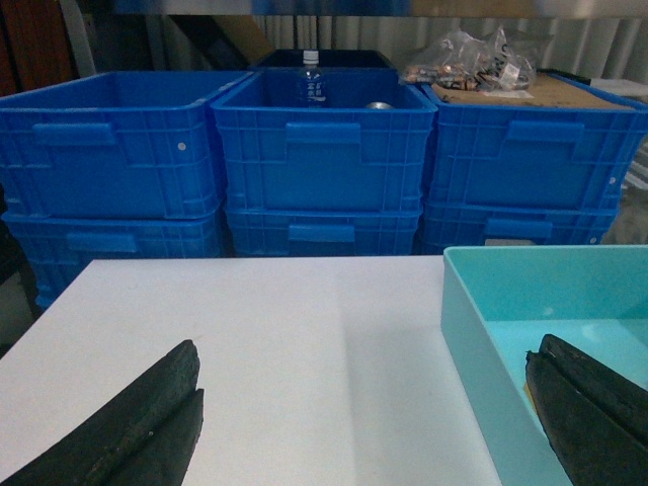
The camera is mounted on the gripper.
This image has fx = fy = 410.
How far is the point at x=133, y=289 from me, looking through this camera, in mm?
Roughly 543mm.
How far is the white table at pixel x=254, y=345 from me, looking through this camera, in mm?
Roughly 451mm.
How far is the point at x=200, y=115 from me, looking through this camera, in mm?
Roughly 542mm.
